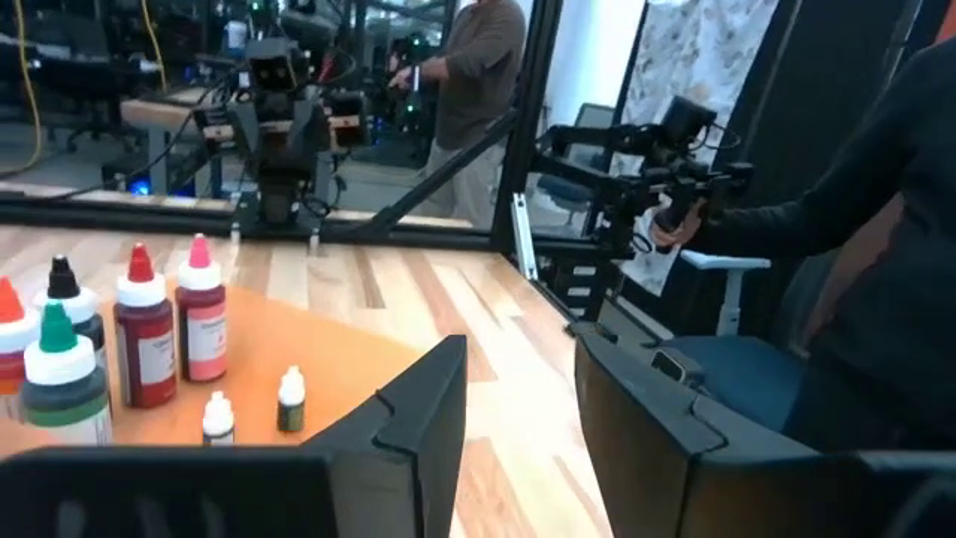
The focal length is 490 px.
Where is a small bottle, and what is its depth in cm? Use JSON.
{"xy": [200, 292], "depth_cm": 36.9}
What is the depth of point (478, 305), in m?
0.644
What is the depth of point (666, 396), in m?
0.073
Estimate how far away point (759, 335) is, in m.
1.562
